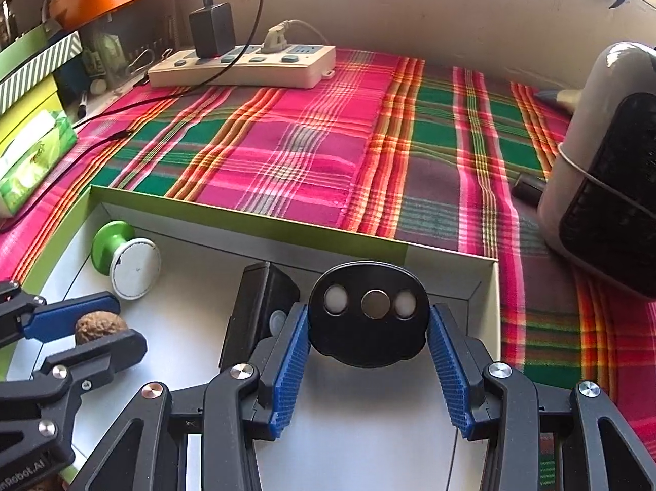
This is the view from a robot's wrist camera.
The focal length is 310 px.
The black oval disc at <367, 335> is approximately 0.045 m in width.
